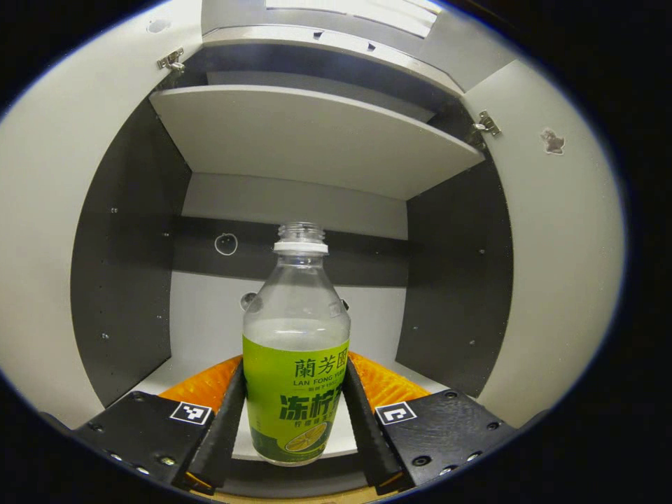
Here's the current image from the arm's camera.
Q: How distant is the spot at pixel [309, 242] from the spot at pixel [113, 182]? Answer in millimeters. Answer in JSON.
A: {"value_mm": 219}
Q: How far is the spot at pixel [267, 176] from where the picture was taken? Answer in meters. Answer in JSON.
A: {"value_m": 0.41}
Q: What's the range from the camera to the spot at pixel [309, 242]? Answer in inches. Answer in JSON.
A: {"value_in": 4}
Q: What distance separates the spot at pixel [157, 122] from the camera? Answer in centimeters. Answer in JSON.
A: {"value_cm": 18}
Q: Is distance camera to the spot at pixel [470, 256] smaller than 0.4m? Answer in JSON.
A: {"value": true}
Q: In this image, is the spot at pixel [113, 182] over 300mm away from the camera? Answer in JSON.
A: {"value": false}
